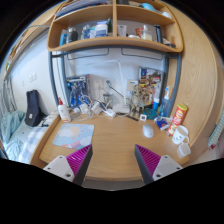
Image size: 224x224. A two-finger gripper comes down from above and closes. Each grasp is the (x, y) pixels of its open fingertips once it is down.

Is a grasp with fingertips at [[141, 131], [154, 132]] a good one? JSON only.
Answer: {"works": true}

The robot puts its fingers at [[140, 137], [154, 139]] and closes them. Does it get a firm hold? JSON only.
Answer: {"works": false, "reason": "misses"}

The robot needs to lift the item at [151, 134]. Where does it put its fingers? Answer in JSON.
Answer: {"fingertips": [[142, 132], [154, 131]]}

